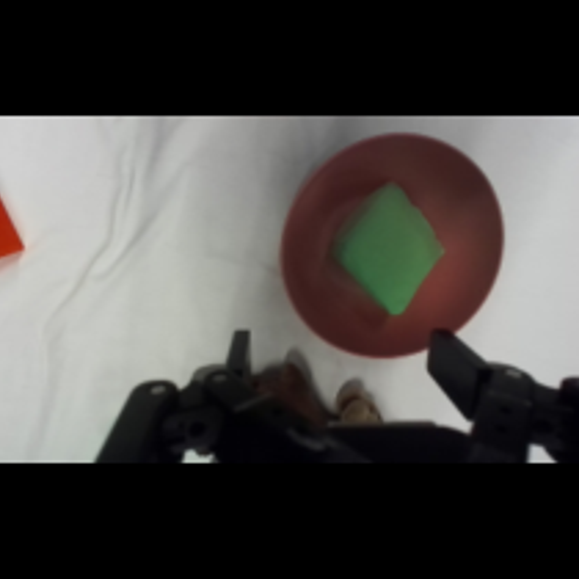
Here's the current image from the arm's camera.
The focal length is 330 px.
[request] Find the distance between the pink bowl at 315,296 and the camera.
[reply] about 30 centimeters
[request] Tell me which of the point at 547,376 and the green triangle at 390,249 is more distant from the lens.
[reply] the point at 547,376
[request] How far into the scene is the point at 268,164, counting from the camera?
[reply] about 30 centimeters
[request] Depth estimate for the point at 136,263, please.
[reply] about 31 centimeters
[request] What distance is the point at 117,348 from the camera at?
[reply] about 32 centimeters
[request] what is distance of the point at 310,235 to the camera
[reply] about 30 centimeters
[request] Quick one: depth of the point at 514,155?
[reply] about 31 centimeters
